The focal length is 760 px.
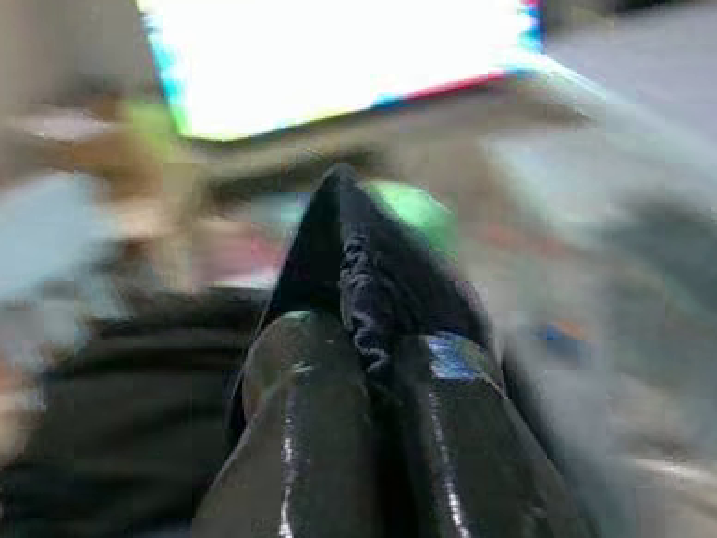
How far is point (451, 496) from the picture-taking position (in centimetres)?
6.1

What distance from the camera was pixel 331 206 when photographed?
0.355 feet

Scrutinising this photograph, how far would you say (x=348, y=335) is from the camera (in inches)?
3.52

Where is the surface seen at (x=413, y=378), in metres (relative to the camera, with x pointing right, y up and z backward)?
(0.006, -0.011, -0.077)

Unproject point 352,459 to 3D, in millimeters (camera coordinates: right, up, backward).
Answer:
(-1, -16, -64)

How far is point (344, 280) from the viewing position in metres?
0.101

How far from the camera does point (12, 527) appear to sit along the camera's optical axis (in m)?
0.542

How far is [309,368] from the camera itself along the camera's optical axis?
3.00 inches

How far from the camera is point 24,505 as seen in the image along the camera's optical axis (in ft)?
1.807

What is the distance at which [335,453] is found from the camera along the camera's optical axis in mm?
64

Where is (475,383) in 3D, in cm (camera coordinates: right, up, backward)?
(1.2, -1.2, -7.6)

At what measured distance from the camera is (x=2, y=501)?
0.555 m
